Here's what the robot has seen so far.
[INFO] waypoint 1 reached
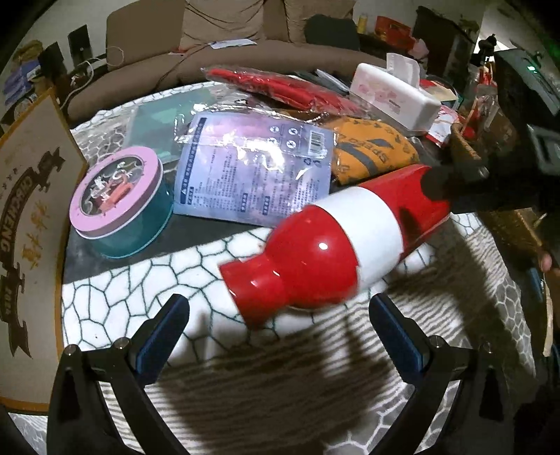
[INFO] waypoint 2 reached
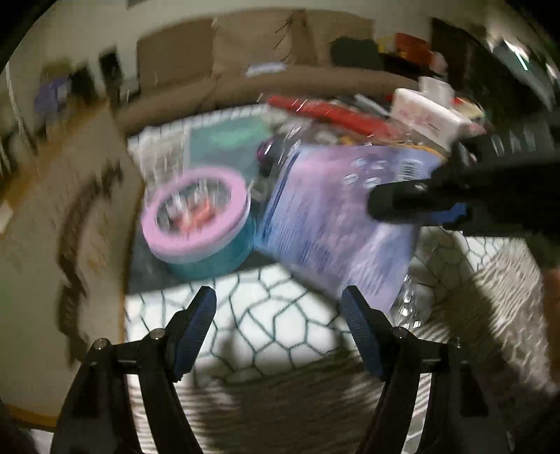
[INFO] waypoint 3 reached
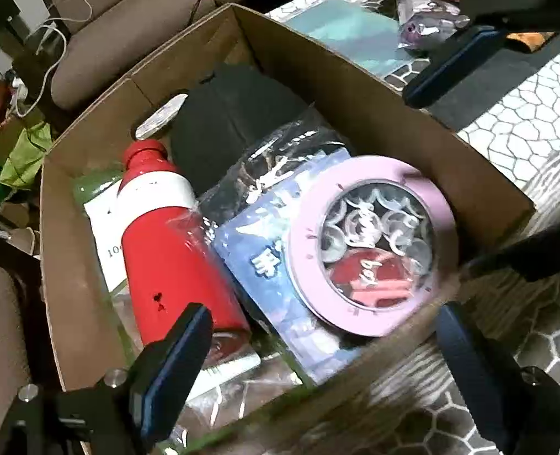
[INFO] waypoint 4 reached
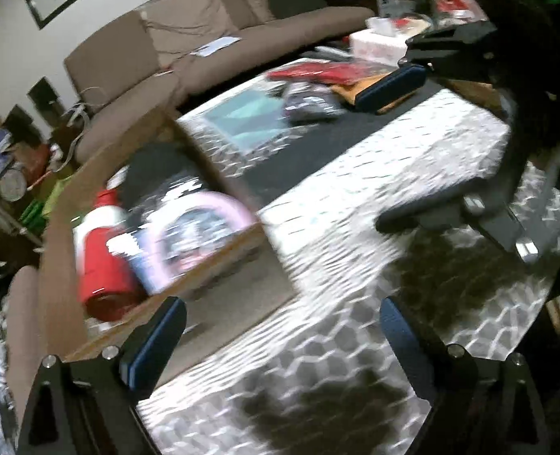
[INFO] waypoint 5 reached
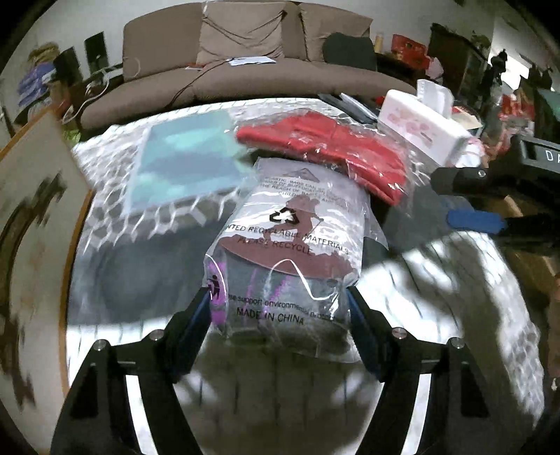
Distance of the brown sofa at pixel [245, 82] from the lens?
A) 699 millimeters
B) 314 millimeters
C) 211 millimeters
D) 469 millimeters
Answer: A
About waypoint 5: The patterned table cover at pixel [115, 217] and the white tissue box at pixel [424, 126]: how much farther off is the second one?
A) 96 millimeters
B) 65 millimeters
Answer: B
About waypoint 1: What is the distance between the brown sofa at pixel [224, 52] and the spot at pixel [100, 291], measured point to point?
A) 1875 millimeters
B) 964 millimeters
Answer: B
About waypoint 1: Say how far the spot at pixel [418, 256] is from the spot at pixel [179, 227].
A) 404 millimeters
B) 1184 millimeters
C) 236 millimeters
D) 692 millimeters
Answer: C
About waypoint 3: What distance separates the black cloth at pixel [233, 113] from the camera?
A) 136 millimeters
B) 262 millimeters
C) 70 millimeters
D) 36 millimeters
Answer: B
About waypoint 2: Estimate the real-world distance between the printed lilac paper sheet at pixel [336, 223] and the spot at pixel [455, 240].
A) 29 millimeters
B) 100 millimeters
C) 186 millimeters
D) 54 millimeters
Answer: C
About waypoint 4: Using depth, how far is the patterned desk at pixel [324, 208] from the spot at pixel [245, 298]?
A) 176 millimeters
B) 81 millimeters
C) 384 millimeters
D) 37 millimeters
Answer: A
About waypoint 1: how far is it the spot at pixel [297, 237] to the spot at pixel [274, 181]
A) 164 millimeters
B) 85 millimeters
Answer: B
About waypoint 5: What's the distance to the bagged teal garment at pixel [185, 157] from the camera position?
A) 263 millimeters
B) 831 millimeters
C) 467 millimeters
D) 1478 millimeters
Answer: A
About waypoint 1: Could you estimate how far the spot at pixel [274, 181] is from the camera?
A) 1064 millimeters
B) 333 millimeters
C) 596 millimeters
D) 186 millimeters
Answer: D
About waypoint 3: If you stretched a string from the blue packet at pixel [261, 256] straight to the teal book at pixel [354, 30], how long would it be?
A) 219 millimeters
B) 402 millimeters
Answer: B
